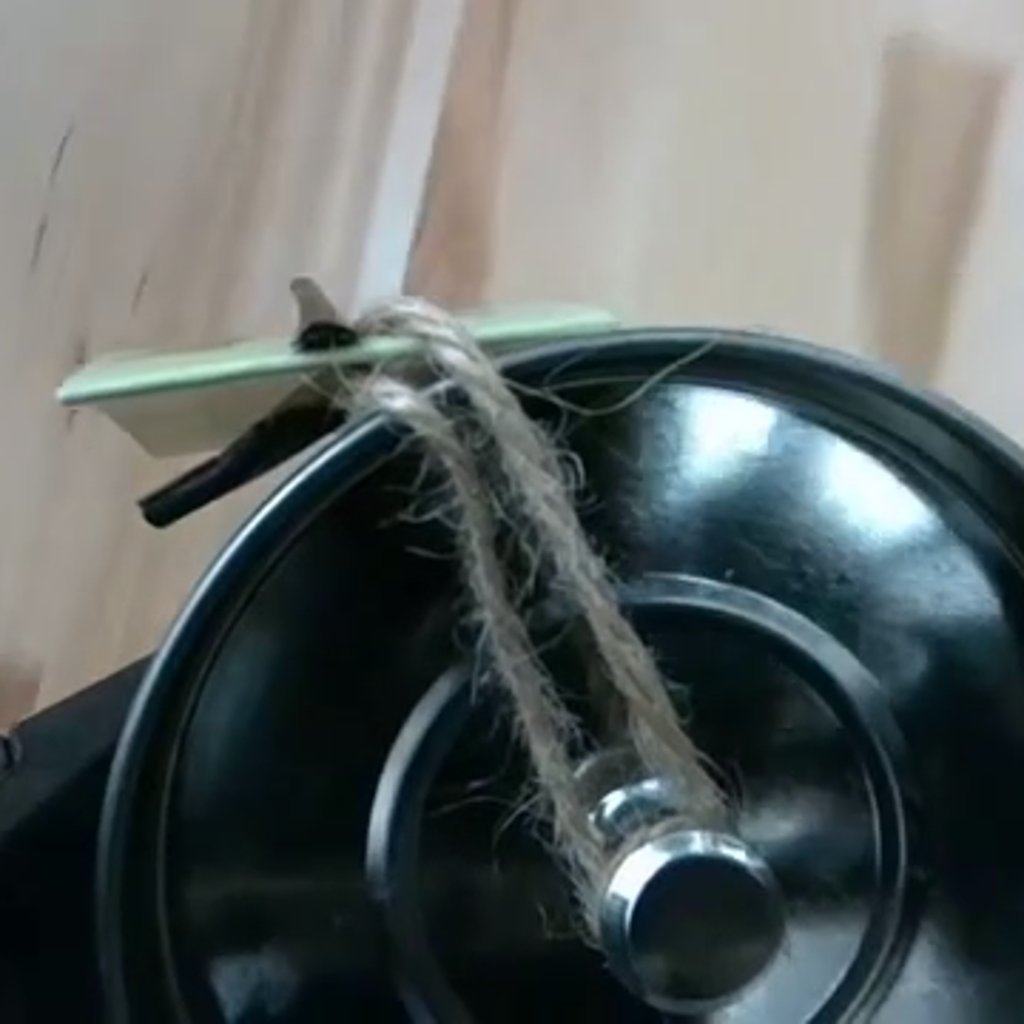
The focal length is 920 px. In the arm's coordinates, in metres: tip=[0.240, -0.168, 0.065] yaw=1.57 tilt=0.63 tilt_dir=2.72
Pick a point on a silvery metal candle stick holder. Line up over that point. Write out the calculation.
Silvery metal candle stick holder: at (780, 746)
Spot straight below the gripper: (586, 681)
Gap right in the image ≈ 0.002 m
Gap up in the image ≈ -0.007 m
Image right, in the arm's axes = (cos(yaw), sin(yaw)) = (cos(1.57), sin(1.57)) = (0.001, 1.000)
Image up, in the arm's axes = (-sin(yaw), cos(yaw)) = (-1.000, 0.001)
Move = gap right · image right + gap up · image up = 0.002 · (0.001, 1.000) + (-0.007) · (-1.000, 0.001) = (0.007, 0.002) m
Goal = tip + move = (0.240, -0.168) + (0.007, 0.002) = (0.247, -0.166) m
Distance to move = √(0.007² + 0.002²) = 0.007 m
Already lined up (within 0.02 m)? 0.007 < 0.02, so yes
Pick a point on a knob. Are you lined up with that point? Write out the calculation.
Knob: at (684, 911)
Spot straight below the gripper: (586, 681)
Gap right in the image ≈ -0.011 m (measured in the arm's xy plane; from this camera angle, the point appears right of the landing spot)
Gap up in the image ≈ -0.017 m
Image right, in the arm's axes = (cos(yaw), sin(yaw)) = (cos(1.57), sin(1.57)) = (0.001, 1.000)
Image up, in the arm's axes = (-sin(yaw), cos(yaw)) = (-1.000, 0.001)
Move = gap right · image right + gap up · image up = -0.011 · (0.001, 1.000) + (-0.017) · (-1.000, 0.001) = (0.017, -0.011) m
Goal = tip + move = (0.240, -0.168) + (0.017, -0.011) = (0.257, -0.179) m
Distance to move = √(0.017² + (-0.011)²) = 0.02025 m
Lined up (within 0.02 m)? 0.02025 ≥ 0.02, so no
